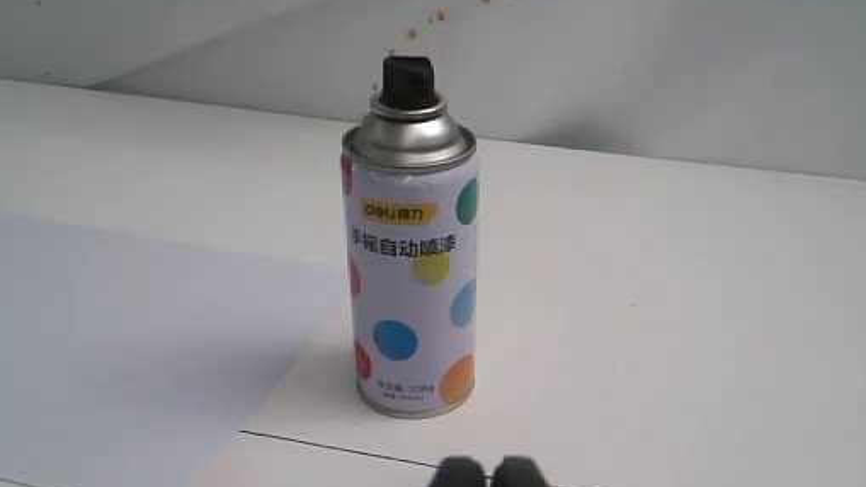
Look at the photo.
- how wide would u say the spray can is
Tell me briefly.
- Close to 57 millimeters.
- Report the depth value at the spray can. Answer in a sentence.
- It's 341 millimeters away.
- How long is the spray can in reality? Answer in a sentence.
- It measures roughly 167 millimeters.
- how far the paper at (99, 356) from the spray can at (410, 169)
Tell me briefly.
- roughly 217 millimeters
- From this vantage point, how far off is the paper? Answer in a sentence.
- It's 446 millimeters away.
